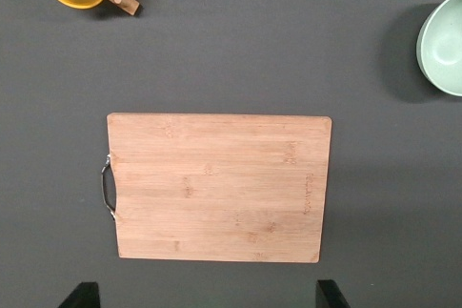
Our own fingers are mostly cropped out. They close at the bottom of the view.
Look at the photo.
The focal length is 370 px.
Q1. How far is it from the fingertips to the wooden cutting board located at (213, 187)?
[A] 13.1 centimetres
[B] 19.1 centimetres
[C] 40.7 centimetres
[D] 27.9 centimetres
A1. [C]

